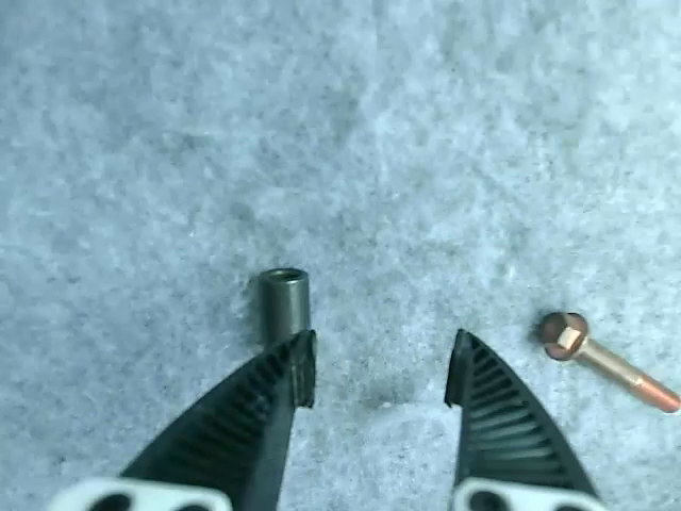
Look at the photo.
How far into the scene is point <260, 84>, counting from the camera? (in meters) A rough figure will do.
0.16 m
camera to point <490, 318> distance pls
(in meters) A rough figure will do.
0.19 m
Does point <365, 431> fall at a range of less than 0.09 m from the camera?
No
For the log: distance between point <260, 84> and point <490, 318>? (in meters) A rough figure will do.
0.12 m
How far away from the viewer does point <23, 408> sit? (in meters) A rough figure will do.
0.19 m
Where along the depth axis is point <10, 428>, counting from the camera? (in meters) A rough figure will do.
0.19 m
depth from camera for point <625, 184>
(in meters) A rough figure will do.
0.19 m
